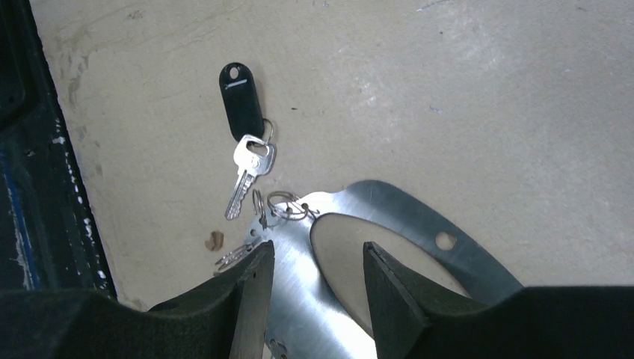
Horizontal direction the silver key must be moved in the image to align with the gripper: right.
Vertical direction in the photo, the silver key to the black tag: up.
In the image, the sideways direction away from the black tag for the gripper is right.
